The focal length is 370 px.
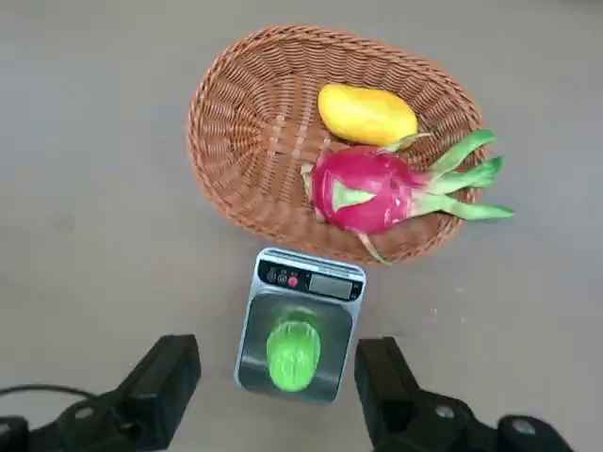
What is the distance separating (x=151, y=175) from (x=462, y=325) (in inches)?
18.72

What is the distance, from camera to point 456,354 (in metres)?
0.51

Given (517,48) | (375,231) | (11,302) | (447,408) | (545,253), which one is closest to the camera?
(447,408)

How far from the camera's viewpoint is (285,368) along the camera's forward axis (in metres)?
0.41

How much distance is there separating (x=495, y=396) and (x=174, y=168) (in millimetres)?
554

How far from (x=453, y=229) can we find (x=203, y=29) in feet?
1.31

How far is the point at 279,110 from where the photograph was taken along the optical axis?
0.47 m

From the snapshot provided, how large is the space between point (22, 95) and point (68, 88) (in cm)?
6.4

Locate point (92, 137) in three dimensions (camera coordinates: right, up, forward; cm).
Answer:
(-28.6, 12.4, 48.8)

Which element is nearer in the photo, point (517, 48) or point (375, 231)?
point (375, 231)

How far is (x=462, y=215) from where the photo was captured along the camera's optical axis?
0.40m

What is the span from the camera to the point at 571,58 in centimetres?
45.5

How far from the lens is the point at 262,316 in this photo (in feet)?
1.59

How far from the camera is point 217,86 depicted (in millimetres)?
420

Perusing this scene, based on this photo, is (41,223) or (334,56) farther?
(41,223)

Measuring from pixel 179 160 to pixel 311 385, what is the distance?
354 millimetres

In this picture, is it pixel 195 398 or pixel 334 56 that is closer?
pixel 334 56

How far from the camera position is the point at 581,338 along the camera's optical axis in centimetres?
50.3

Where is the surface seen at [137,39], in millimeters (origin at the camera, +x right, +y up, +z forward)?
(-218, 249, 470)

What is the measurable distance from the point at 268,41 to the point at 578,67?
0.39m

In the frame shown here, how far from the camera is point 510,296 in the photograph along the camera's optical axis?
49.9 cm

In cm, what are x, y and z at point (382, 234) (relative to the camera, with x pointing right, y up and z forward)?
(9.8, -0.6, 45.6)

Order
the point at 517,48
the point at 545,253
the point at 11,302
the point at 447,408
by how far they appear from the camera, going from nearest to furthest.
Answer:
1. the point at 447,408
2. the point at 517,48
3. the point at 545,253
4. the point at 11,302
